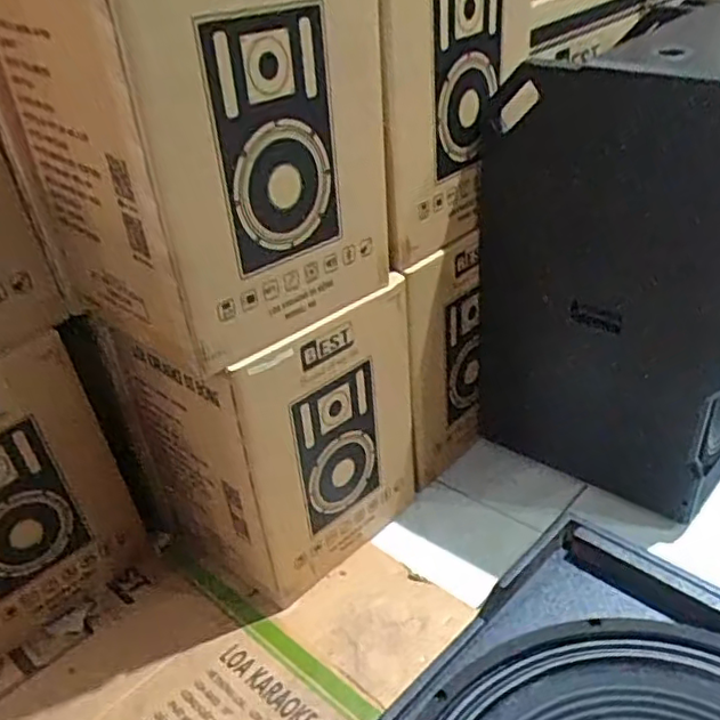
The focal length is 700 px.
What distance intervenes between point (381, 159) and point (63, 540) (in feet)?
2.885

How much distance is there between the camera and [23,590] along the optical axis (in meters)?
1.258

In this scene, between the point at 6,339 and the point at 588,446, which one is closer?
the point at 6,339

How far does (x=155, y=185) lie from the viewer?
85.9cm

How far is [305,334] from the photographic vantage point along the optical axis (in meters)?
1.125

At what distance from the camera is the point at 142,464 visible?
4.562ft

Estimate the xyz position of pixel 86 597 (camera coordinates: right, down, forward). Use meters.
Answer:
(-0.517, 0.457, 1.330)

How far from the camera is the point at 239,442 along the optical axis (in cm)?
108.6

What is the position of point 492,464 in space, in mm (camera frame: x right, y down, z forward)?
(310, 250, 1601)

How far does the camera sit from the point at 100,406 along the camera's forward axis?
130.8 cm

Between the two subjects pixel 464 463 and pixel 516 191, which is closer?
pixel 516 191

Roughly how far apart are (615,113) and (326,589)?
1052 mm

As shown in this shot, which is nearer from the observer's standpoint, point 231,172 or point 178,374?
point 231,172

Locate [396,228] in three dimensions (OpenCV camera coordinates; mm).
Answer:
(66, -212, 1232)

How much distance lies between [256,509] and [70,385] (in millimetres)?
391

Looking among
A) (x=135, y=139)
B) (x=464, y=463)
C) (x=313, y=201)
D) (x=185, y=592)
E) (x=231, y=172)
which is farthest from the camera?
(x=464, y=463)

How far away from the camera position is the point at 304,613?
4.265 ft

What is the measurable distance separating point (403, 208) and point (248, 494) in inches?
21.42

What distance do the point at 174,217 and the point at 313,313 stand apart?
29.5 centimetres

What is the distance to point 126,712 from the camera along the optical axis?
1.160 meters

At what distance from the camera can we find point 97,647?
1.299 meters

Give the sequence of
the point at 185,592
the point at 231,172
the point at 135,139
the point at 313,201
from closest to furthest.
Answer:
the point at 135,139, the point at 231,172, the point at 313,201, the point at 185,592

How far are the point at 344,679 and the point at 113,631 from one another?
1.542ft
